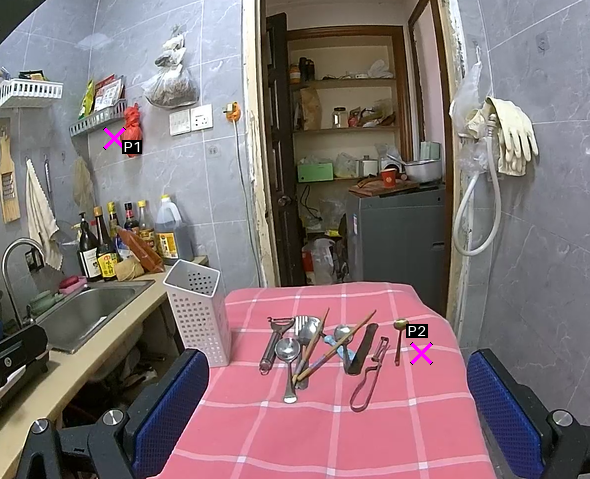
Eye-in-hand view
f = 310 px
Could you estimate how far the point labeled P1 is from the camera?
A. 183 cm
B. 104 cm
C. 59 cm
B
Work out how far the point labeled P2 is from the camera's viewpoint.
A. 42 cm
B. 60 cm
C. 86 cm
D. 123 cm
A
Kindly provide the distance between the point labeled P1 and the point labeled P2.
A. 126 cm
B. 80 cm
A
